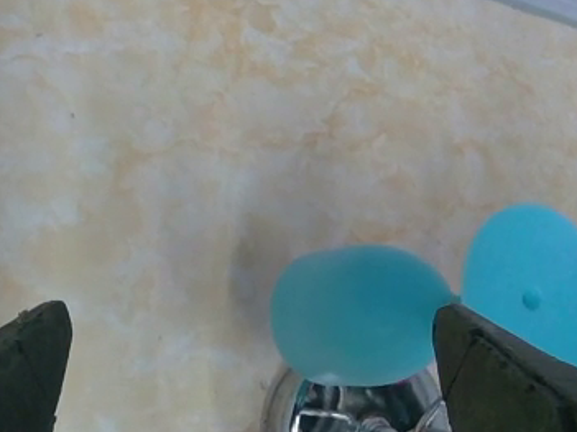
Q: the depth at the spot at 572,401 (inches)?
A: Roughly 4 inches.
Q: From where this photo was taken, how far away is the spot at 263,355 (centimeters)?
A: I'd say 45 centimeters.
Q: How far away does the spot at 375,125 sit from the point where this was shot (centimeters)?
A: The camera is 54 centimeters from the spot at 375,125.
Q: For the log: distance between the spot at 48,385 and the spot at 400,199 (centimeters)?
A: I'd say 43 centimeters.
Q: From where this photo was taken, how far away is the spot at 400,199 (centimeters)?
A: It's roughly 53 centimeters from the lens.
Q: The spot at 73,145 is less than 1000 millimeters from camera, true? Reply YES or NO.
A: YES
